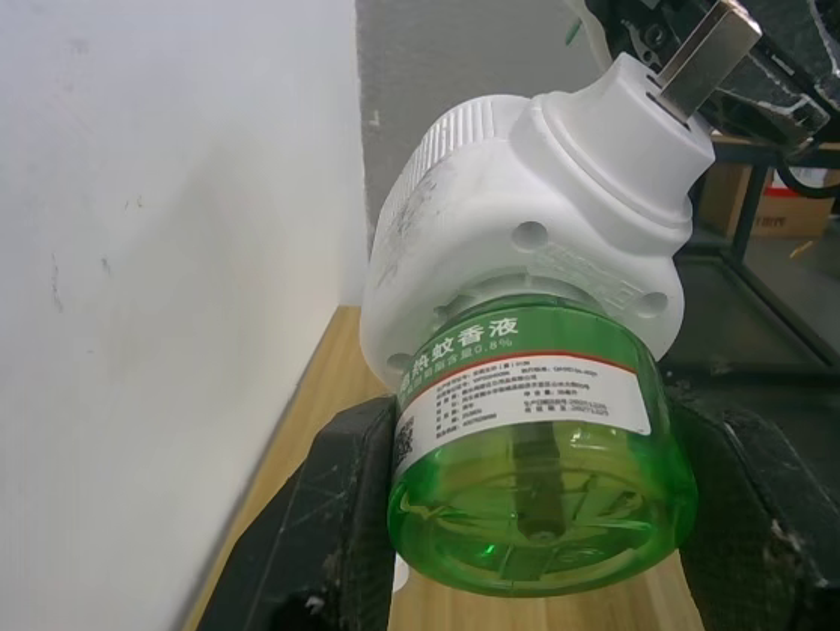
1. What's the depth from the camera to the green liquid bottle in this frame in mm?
Estimated at 70 millimeters.
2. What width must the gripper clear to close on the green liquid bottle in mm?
It's about 36 millimeters across.
